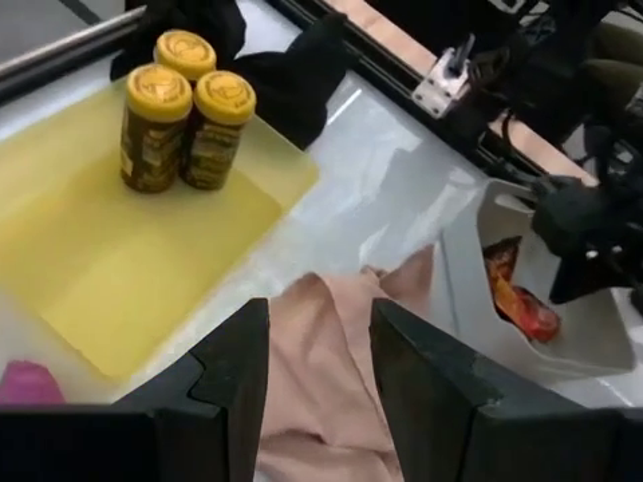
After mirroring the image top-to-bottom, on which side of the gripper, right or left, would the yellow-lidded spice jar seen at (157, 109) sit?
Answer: left
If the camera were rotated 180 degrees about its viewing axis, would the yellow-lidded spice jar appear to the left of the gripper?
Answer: no
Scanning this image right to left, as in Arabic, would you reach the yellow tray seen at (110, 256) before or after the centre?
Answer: after
